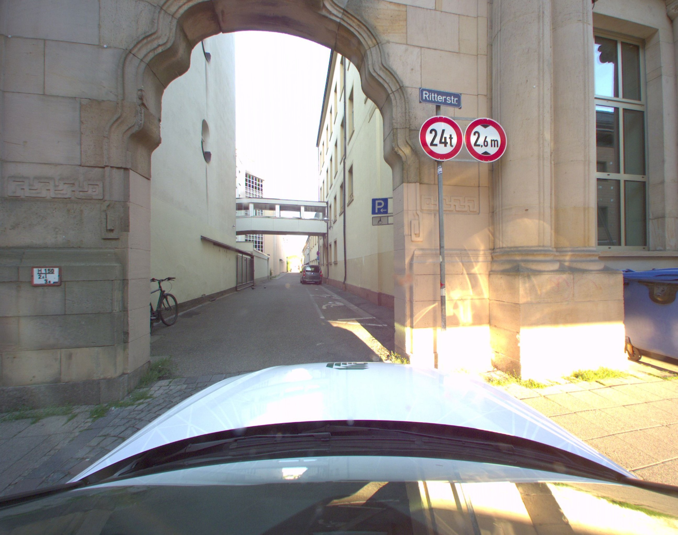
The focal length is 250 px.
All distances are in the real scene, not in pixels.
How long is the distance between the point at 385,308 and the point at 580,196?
517cm

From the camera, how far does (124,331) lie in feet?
9.38

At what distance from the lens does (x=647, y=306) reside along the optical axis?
3.49 meters

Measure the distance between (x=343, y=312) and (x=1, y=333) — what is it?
6022 mm

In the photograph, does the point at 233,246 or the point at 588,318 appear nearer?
the point at 588,318

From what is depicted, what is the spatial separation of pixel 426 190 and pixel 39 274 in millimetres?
4645

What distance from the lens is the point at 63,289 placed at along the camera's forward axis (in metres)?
2.72

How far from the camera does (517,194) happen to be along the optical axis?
133 inches

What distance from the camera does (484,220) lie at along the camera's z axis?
378 centimetres

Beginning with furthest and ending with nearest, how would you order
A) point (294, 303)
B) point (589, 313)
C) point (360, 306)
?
point (294, 303), point (360, 306), point (589, 313)

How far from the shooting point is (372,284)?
9171 mm

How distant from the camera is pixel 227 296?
37.6ft

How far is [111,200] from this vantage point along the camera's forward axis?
288 cm

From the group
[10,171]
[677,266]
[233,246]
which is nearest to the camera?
[10,171]

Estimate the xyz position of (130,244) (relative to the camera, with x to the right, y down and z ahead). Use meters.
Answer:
(-2.46, -0.24, 2.93)

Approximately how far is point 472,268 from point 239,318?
5556mm

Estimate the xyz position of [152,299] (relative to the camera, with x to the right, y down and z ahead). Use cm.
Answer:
(-247, 42, 327)

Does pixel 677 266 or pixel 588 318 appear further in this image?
pixel 677 266

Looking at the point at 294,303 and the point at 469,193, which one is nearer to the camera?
the point at 469,193

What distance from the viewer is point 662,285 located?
3297mm

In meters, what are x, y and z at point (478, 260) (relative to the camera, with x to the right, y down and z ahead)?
(1.94, -0.08, 3.65)

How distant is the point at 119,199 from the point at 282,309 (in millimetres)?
5403

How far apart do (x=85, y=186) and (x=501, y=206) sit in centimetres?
517
